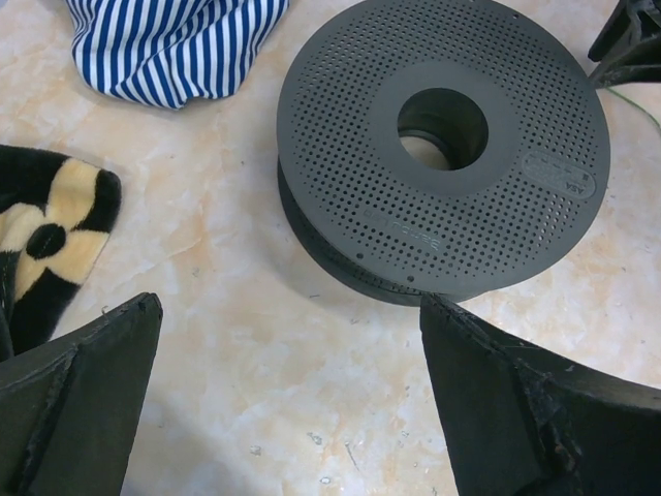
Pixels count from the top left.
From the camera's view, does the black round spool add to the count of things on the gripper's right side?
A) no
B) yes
B
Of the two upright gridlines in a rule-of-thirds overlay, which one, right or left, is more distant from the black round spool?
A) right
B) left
B
